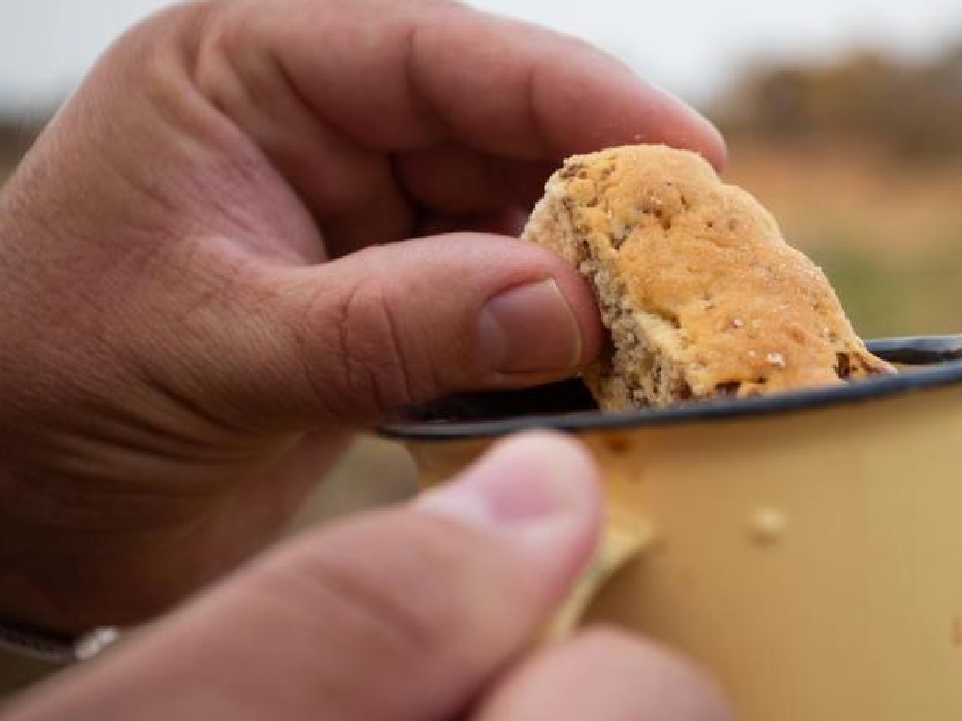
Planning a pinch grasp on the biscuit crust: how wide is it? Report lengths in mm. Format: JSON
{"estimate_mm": 43}

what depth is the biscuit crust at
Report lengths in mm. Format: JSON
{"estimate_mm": 247}

